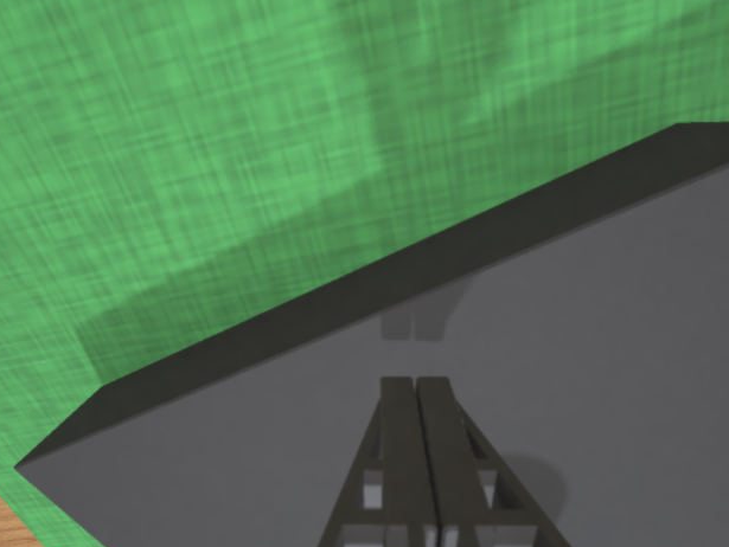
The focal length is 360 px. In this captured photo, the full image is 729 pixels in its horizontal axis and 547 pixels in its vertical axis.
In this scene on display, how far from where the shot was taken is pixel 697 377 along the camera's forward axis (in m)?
0.100

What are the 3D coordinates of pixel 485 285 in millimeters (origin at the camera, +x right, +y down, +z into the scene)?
(32, 3, 93)

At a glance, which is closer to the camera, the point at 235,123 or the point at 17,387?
the point at 235,123

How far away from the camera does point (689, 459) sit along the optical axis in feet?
0.367

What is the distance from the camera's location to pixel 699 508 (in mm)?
120

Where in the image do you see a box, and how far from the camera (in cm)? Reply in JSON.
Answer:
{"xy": [529, 341], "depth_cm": 9.9}

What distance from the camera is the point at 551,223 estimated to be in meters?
0.096

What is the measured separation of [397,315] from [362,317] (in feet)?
0.033

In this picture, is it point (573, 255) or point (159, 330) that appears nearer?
point (573, 255)

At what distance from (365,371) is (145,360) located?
0.381 ft

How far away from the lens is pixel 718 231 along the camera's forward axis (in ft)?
0.279

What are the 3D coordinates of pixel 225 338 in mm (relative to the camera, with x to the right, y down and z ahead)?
(-55, 26, 144)

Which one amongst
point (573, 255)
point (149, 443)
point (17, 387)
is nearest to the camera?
point (573, 255)

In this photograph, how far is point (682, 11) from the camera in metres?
0.105

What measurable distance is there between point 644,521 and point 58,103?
24.9cm

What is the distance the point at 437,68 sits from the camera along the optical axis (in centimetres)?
11.4

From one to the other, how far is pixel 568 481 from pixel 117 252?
18.5 centimetres

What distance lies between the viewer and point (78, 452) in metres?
0.125
